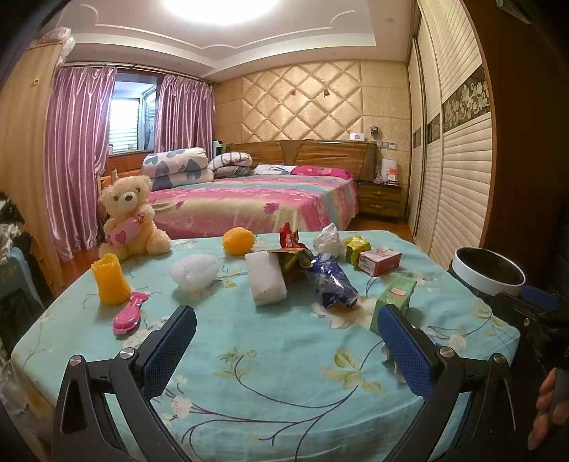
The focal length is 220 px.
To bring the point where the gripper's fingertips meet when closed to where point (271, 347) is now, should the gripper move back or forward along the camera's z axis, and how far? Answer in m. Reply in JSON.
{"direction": "forward", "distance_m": 0.112}

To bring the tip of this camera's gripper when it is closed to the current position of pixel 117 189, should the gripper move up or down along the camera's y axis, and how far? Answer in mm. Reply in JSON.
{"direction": "up", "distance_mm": 164}

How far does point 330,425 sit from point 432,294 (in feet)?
0.94

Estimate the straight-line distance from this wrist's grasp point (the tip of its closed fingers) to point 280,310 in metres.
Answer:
0.19

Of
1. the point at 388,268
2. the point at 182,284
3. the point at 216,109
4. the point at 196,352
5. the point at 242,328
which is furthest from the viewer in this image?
the point at 216,109

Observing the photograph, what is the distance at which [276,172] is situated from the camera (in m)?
2.47

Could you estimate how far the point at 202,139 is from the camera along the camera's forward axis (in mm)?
2838

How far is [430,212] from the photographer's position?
131.6cm

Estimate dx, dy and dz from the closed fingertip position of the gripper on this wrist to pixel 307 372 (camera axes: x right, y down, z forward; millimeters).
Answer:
(22, 98, 77)

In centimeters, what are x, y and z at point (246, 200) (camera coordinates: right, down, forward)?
(-18.1, -20.0, 99.2)

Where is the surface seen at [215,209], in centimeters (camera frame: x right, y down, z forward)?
(-33.6, -17.1, 101.7)

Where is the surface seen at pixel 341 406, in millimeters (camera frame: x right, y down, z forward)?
(51, 149, 164)

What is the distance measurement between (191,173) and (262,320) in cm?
170.8

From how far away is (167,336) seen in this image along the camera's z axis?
0.255ft

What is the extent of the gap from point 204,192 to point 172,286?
1.03 m

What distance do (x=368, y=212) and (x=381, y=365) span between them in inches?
90.98

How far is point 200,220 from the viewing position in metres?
1.05

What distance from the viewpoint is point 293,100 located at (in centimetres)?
248.2

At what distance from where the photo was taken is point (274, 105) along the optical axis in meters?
2.60

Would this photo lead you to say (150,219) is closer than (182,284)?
No

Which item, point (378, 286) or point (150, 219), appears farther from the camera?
point (150, 219)

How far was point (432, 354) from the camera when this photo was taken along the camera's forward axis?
6.3 centimetres

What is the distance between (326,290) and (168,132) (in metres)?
2.89

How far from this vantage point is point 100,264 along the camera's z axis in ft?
0.90

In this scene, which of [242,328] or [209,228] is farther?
[209,228]

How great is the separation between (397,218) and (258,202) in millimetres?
1971

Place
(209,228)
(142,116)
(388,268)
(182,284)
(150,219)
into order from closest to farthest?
(182,284) → (388,268) → (150,219) → (209,228) → (142,116)
